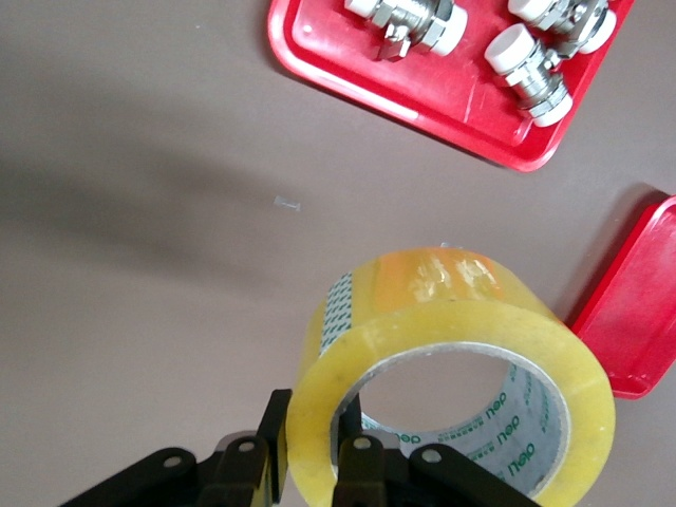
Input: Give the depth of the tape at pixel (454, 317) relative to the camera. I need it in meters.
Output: 0.120 m
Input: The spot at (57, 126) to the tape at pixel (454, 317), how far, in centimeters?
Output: 36.8 cm
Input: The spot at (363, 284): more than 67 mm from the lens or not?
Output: Yep
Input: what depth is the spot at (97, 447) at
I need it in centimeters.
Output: 47.6 cm
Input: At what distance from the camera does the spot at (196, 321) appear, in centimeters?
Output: 44.6 cm
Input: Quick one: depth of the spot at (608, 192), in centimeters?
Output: 53.1 cm
